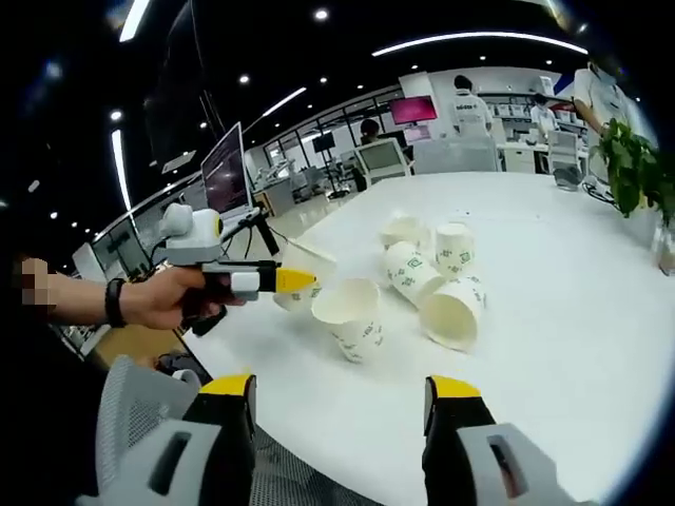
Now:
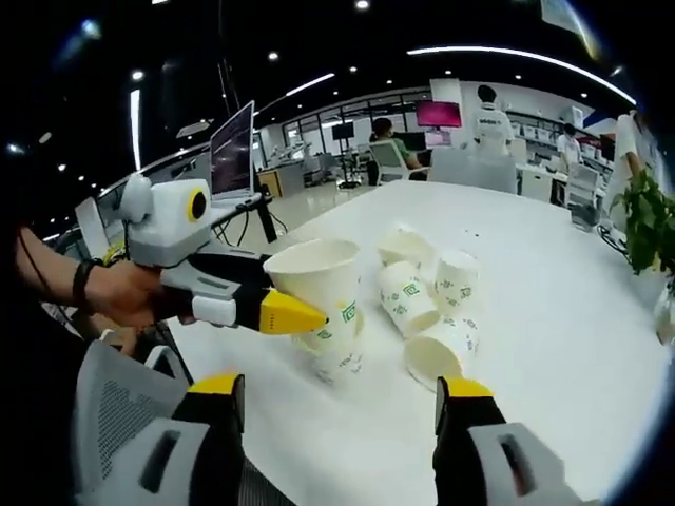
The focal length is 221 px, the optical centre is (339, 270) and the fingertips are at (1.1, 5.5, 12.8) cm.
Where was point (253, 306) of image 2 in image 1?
[271, 277]
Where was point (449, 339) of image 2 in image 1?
[458, 293]
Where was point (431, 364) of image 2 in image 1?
[447, 321]
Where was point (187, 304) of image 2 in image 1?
[223, 285]
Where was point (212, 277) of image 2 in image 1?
[239, 265]
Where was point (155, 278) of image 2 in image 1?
[196, 271]
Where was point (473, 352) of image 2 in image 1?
[482, 303]
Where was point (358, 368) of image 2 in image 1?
[379, 339]
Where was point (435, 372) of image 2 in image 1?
[451, 329]
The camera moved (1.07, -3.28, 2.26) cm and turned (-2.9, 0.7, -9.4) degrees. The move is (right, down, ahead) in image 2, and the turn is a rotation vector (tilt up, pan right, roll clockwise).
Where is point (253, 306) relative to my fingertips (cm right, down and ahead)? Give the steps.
In image 1: (271, 277)
Lens distortion: small
Without the rotation = (271, 277) rotated by (2.9, -0.7, 9.4) degrees = (269, 254)
Shift in y = 254 - 306 = -52 px
Pixels from centre = 254 - 270 = -16 px
Depth = (focal length * move down - pixels from centre * move ahead) / shift = (221 * (-3.28) - (-16) * 2.26) / (-52) = (-724.88 - (-36.16)) / (-52) = -688.72 / (-52) = 13.2 cm
Right of the camera ~ -5.4 cm
Down from the camera ~ 2.3 cm
Offset = (right, down, depth) - fingertips = (-5.4, 2.3, 13.2) - (1.1, 5.5, 12.8) = (-6.5, -3.2, 0.4) cm
Between the fingers? no
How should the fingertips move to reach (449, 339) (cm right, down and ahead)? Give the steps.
In image 1: (458, 293)
Lens distortion: too large to triangulate
Depth ~ 17.8 cm
Right of the camera ~ 10.1 cm
Down from the camera ~ 6.4 cm
Offset = (right, down, depth) - fingertips = (10.1, 6.4, 17.8) - (1.1, 5.5, 12.8) = (9.0, 0.9, 5.0) cm
Between the fingers? no
